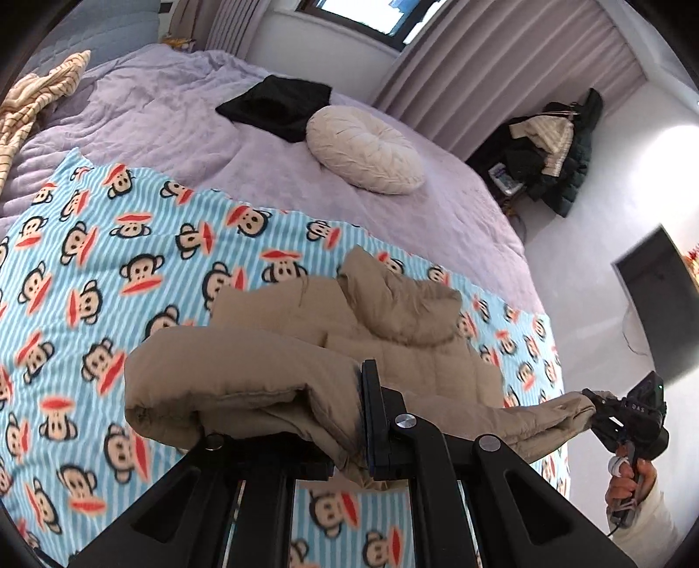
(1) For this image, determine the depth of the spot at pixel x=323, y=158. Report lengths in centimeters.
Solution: 61.7
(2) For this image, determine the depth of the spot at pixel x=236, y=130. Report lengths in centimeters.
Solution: 57.2
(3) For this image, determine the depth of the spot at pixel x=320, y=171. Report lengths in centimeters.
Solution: 62.9
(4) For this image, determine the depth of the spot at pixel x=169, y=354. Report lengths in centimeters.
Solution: 7.0
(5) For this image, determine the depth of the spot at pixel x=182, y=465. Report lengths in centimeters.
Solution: 5.3
